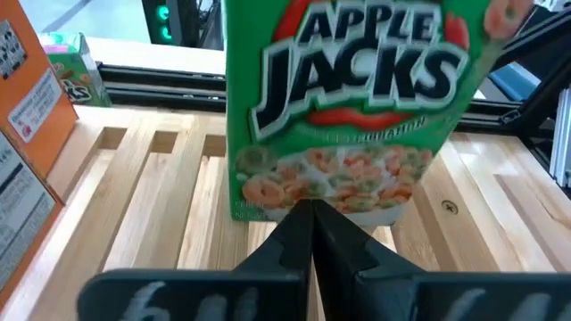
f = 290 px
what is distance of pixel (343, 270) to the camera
6.6 cm
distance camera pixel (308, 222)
8.2 cm
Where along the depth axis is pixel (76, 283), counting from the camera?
10.1 cm
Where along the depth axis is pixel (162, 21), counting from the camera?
170.8 cm
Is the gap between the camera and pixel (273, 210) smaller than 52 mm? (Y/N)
N
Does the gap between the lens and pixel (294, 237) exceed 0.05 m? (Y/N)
Y
